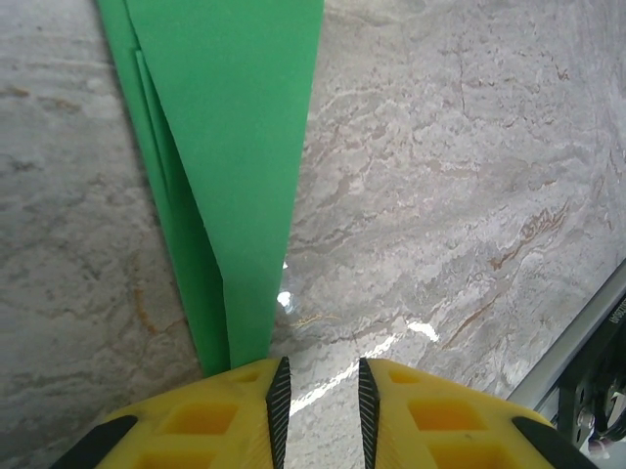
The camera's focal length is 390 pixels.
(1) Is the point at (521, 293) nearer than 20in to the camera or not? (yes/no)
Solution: Yes.
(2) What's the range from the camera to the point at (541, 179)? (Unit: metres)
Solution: 0.173m.
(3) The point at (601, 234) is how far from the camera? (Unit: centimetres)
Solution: 24.2cm.
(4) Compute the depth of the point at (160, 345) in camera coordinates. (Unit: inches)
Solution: 3.1in.
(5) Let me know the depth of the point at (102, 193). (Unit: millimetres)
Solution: 66mm.
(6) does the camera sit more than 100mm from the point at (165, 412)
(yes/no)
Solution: No.
